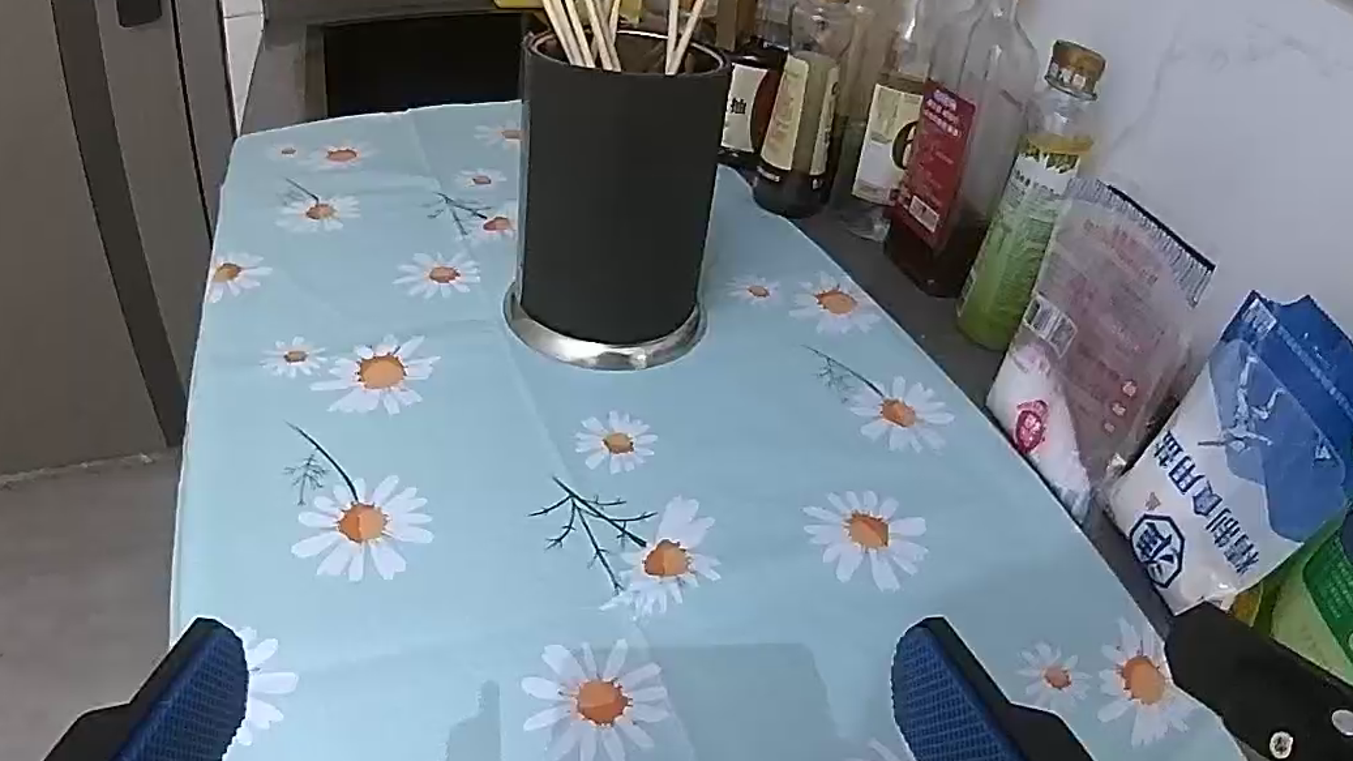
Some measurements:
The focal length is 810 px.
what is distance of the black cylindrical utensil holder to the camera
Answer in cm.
36.4 centimetres from the camera.
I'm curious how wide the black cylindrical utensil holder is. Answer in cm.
Approximately 9.7 centimetres.
